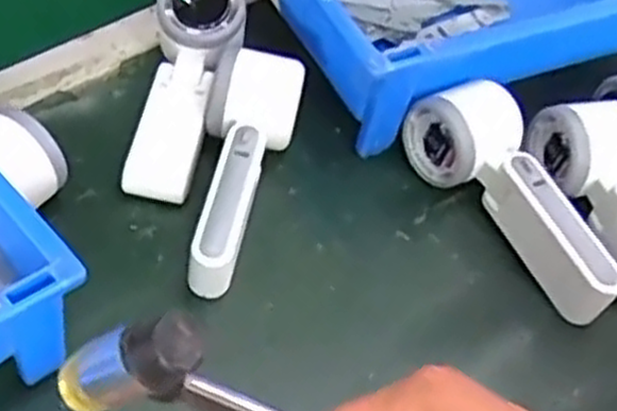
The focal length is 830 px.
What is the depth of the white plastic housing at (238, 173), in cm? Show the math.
Edge pixels: (275, 54), (211, 299)
True size ≈ 15.4 cm
Apparent size = √((275 - 211)² + (299 - 54)²) = 253 px
Depth = focal length · true size / apparent size = 830 · 15.4 / 253 = 50.5 cm
